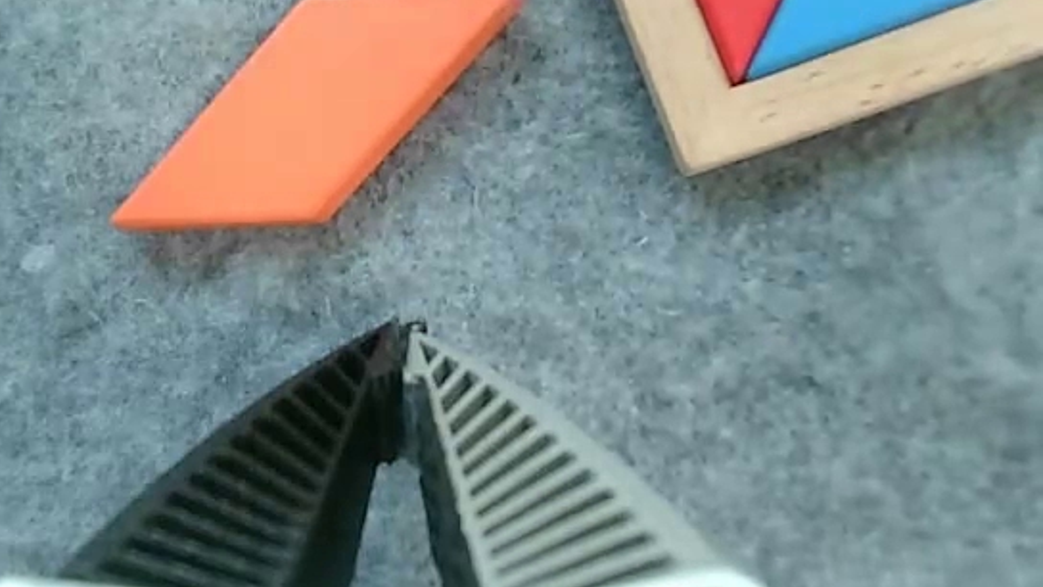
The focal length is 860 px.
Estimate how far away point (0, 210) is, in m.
0.15
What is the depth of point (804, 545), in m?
0.12
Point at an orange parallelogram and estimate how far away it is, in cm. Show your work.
Pixel: (319, 104)
Endpoints: (257, 48), (381, 161)
Apparent size = √((381 − 257)² + (161 − 48)²) = 168 px
True size ≈ 2.6 cm
Depth = focal length × true size ÷ apparent size = 860 × 2.6 ÷ 168 = 13.3 cm
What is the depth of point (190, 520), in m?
0.09
